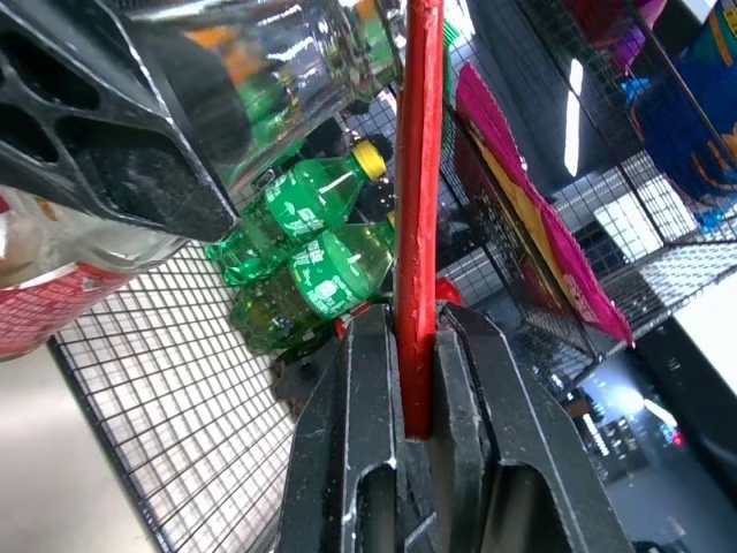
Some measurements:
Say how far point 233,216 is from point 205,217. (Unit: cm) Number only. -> 0.5
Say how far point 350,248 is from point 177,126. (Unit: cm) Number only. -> 27.5
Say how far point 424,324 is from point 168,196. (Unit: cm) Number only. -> 4.8
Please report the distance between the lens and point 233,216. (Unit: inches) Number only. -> 3.3
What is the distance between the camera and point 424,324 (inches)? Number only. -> 3.1
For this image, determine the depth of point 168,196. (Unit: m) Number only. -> 0.075
